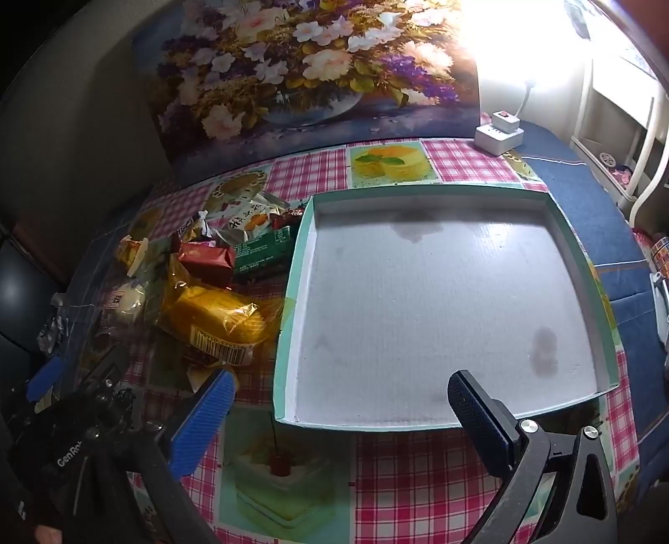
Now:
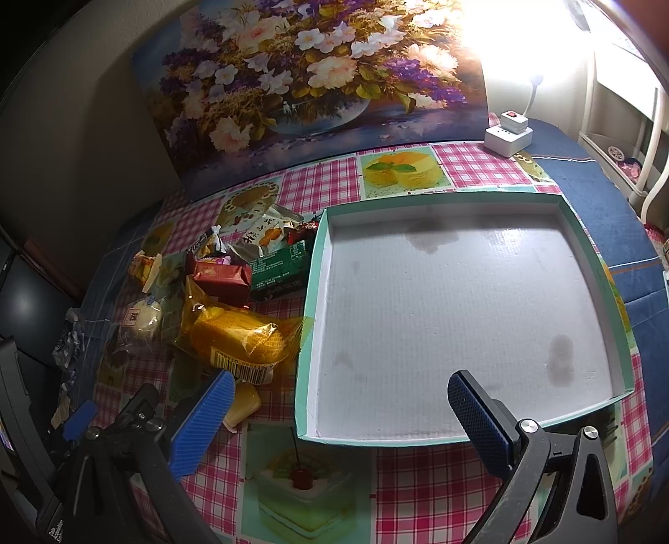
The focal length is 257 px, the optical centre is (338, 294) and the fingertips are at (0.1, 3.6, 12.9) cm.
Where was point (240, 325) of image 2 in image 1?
[221, 304]
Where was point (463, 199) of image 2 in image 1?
[450, 192]
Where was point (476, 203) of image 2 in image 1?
[463, 196]
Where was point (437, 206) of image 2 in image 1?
[423, 198]
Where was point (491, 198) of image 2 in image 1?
[478, 191]
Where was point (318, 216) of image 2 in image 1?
[305, 203]
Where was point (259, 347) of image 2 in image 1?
[238, 326]
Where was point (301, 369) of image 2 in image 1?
[280, 352]
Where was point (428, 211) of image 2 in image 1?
[414, 202]
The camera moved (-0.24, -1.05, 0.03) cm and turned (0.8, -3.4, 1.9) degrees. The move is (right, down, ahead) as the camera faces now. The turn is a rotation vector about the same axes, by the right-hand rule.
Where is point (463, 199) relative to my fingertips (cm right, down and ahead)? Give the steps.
In image 1: (450, 192)
Lens distortion: too large to triangulate
Estimated depth ≈ 24.3 cm
Right of the camera ≈ 13.6 cm
Down from the camera ≈ -10.3 cm
From the fingertips = (right, down, depth) - fingertips = (13.6, -10.3, 24.3) - (0.1, 3.6, 12.9) = (13.5, -13.9, 11.4) cm
If I closed now, would that point be between the fingertips? no
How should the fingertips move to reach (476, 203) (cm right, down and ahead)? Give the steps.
In image 1: (463, 196)
Lens distortion: too large to triangulate
Estimated depth ≈ 24.1 cm
Right of the camera ≈ 15.1 cm
Down from the camera ≈ -10.1 cm
From the fingertips = (right, down, depth) - fingertips = (15.1, -10.1, 24.1) - (0.1, 3.6, 12.9) = (15.0, -13.7, 11.2) cm
If I closed now, would that point be between the fingertips? no
